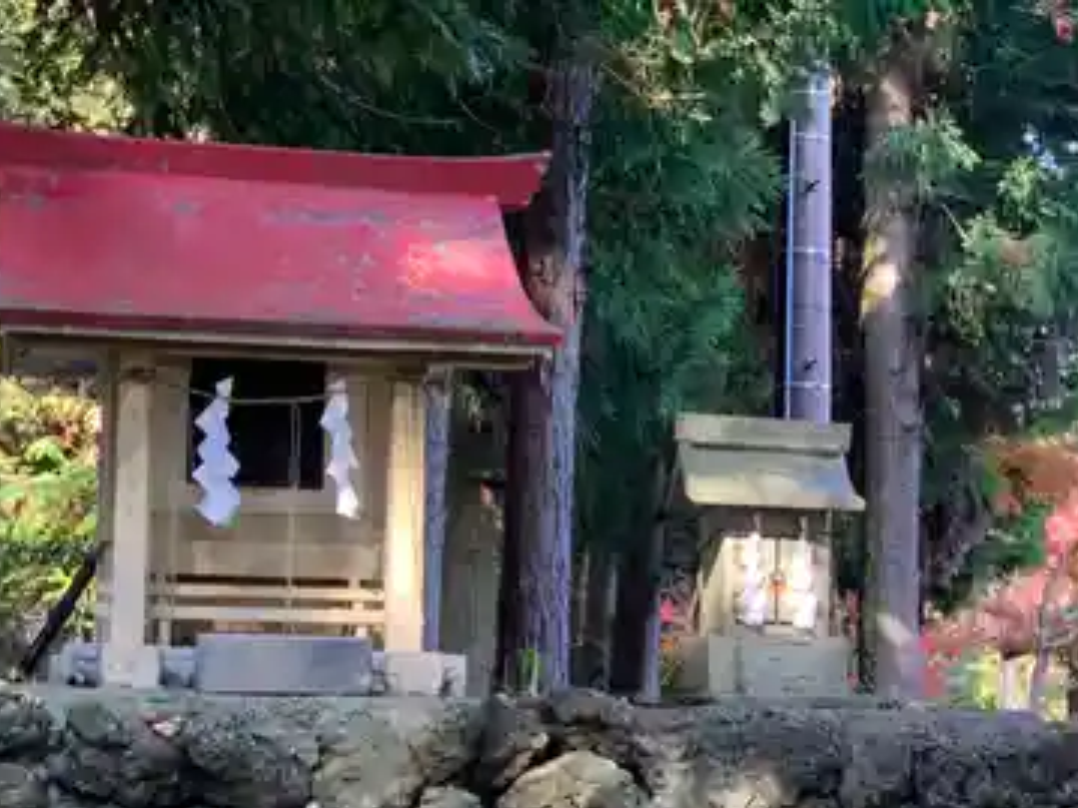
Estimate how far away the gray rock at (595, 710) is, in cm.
617.2
